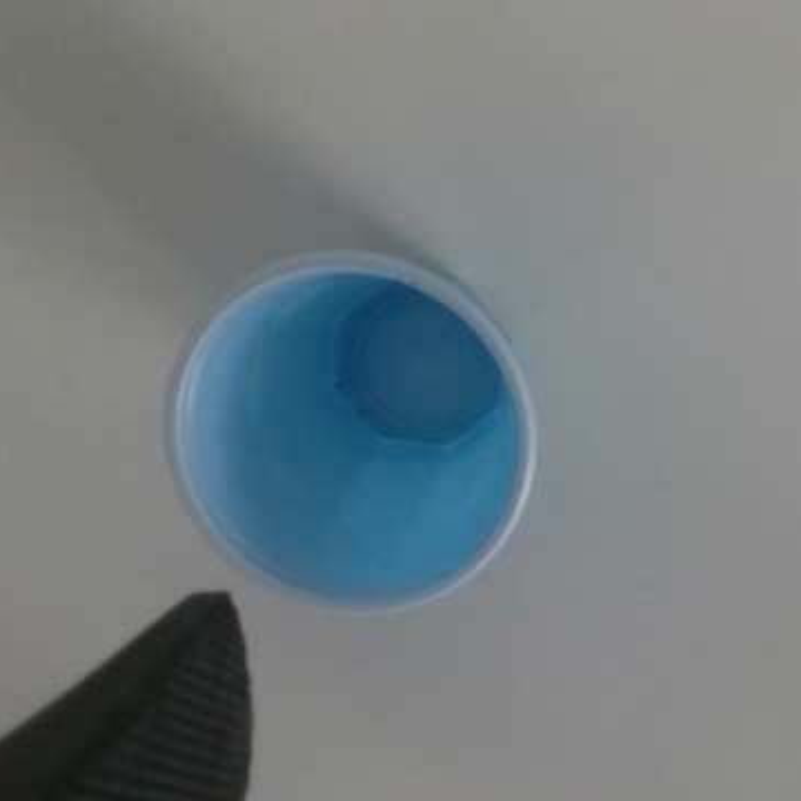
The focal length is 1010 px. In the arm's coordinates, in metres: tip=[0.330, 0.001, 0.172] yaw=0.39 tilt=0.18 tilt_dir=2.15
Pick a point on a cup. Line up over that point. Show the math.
Cup: pixel (354, 412)
Spot straight below the gripper: (566, 411)
Offset right in the picture ≈ -0.055 m
Offset up in the picture ≈ 0.002 m
Picture right, in the arm's axes = (cos(yaw), sin(yaw)) = (cos(0.39), sin(0.39)) = (0.925, 0.380)
Picture up, in the arm's axes = (-sin(yaw), cos(yaw)) = (-0.380, 0.925)
Move = offset right × picture right + offset up × picture up = -0.055 × (0.925, 0.380) + 0.002 × (-0.380, 0.925) = (-0.052, -0.019) m
Target = tip + move = (0.330, 0.001) + (-0.052, -0.019) = (0.278, -0.018) m
Distance to move = √((-0.052)² + (-0.019)²) = 0.055 m
Lined up before moving (within 0.02 m)? 0.055 ≥ 0.02, so no
